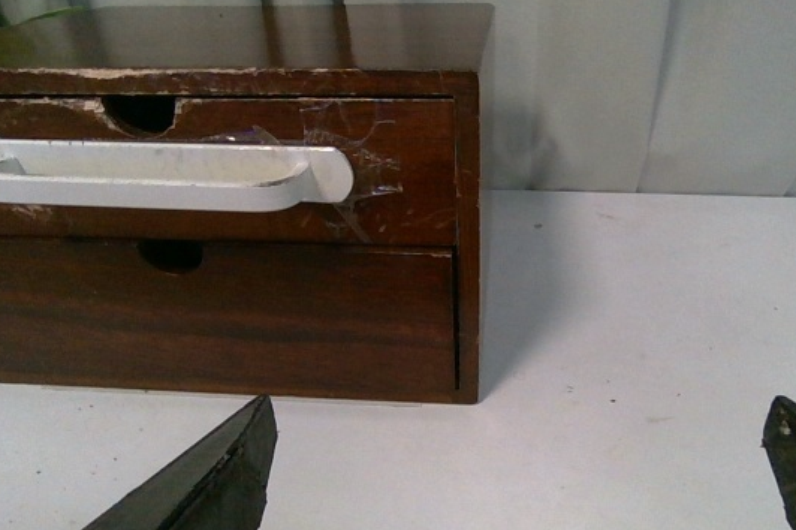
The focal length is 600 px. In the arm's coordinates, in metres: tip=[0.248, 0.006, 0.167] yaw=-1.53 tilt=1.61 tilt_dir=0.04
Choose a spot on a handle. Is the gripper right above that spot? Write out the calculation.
Handle: at (151, 175)
Spot straight below the gripper: below the image
Gap right in the image: about -0.168 m
Gap up in the image: about 0.218 m
Image right, in the arm's axes = (cos(yaw), sin(yaw)) = (cos(-1.53), sin(-1.53)) = (0.041, -0.999)
Image up, in the arm's axes = (-sin(yaw), cos(yaw)) = (0.999, 0.041)
Move = gap right * image right + gap up * image up = -0.168 * (0.041, -0.999) + 0.218 * (0.999, 0.041) = (0.211, 0.177) m
New position = tip + move = (0.248, 0.006) + (0.211, 0.177) = (0.459, 0.183) m
Length of the move = sqrt(0.211^2 + 0.177^2) = 0.275 m
Lined up (within 0.02 m)? 0.275 >= 0.02, so no
